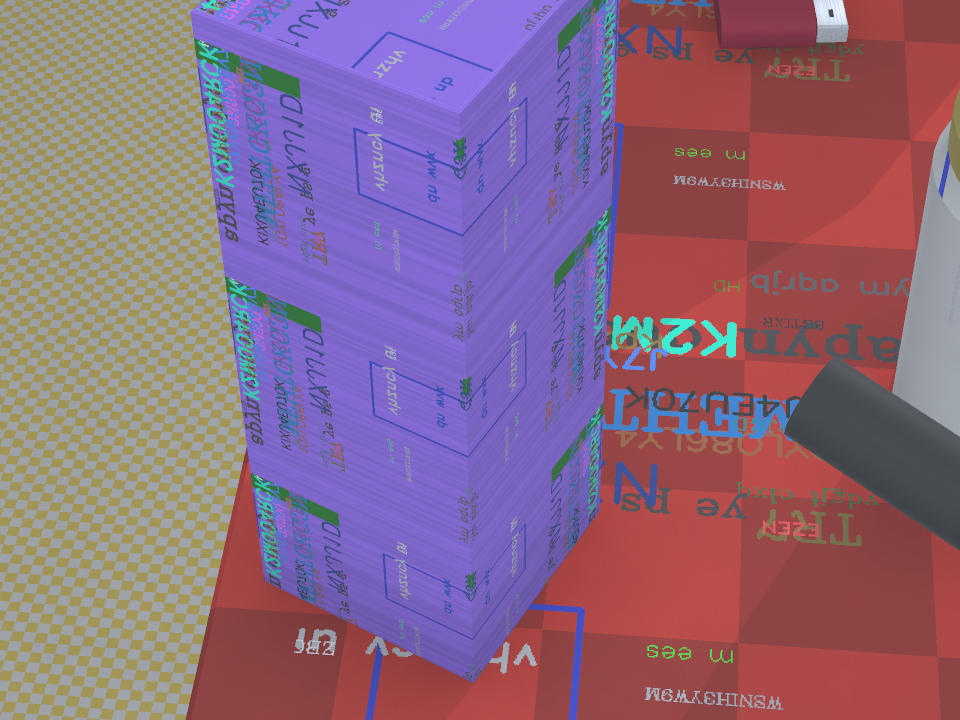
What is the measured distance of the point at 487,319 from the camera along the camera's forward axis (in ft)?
1.777

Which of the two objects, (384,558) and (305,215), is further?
(384,558)

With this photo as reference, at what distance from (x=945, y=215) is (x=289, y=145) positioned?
0.629 feet

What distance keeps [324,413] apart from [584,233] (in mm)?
81

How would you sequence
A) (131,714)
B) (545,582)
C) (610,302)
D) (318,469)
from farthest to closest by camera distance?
(131,714) → (610,302) → (545,582) → (318,469)

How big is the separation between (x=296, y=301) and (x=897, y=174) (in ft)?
0.961

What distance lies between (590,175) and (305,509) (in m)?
0.128

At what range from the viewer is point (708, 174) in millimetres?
780

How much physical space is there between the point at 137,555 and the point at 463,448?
1128mm

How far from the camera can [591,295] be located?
1.965 ft

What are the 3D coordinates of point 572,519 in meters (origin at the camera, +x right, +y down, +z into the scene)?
(0.027, 0.046, 0.656)

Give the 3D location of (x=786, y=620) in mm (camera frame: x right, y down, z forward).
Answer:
(87, 74, 647)

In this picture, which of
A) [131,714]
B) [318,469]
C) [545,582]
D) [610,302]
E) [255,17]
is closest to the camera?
[255,17]

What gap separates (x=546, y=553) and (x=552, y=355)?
8.0cm

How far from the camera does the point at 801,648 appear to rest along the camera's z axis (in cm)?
64.1

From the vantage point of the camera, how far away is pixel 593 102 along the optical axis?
1.802ft

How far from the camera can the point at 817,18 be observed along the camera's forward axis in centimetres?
82.4

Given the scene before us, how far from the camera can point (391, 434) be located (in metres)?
0.576

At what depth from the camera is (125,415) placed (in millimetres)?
1754

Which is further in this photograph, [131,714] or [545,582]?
[131,714]

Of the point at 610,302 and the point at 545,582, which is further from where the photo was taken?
the point at 610,302

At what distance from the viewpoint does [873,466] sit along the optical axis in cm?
50.9

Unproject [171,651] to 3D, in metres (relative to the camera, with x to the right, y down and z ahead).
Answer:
(-0.217, 0.205, 1.597)
